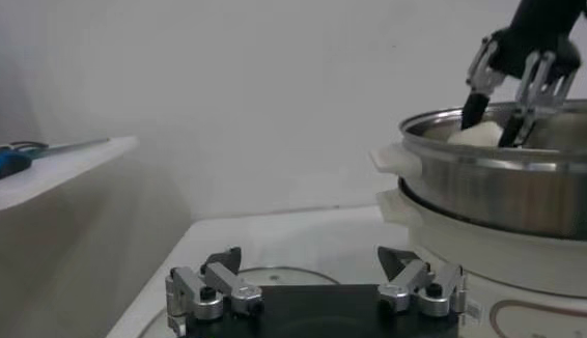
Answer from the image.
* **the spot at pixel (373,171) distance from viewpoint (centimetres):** 73.2
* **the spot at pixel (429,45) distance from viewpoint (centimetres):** 65.5
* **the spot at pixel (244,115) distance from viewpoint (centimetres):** 70.8
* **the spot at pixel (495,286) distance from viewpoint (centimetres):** 31.4
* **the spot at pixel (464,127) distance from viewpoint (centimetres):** 41.2
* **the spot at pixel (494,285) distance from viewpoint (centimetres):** 31.5
